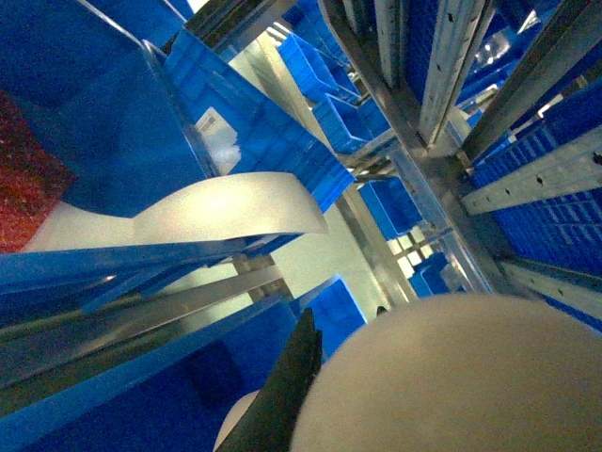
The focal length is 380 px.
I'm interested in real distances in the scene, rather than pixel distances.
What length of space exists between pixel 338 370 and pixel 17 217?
47.0 cm

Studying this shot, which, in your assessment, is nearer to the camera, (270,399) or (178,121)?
(270,399)

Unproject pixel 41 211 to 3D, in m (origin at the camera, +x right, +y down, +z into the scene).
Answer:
(-0.319, -0.028, 0.448)

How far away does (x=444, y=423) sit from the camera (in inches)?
2.24

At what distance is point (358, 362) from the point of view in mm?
73

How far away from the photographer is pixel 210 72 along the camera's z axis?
1.865ft

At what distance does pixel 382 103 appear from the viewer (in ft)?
2.68

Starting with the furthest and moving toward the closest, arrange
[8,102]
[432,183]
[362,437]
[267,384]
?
1. [432,183]
2. [8,102]
3. [267,384]
4. [362,437]

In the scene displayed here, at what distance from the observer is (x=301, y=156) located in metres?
0.58

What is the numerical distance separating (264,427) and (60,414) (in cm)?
17.8

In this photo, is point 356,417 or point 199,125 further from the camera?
point 199,125

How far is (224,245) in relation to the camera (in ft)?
1.56

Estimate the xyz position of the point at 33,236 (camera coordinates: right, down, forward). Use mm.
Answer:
(-310, 3, 423)

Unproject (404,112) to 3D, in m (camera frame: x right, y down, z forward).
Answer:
(0.211, -0.266, 0.818)

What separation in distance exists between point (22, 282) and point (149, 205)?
0.35 meters

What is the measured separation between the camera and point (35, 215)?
1.431 feet

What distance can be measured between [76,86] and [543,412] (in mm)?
691

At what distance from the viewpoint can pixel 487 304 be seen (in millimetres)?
73

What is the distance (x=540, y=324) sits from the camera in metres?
0.07

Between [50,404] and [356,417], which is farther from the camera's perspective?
[50,404]

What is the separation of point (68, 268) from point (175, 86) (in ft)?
1.43

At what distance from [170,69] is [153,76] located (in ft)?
0.11

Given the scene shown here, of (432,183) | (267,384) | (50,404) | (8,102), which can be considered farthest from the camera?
(432,183)
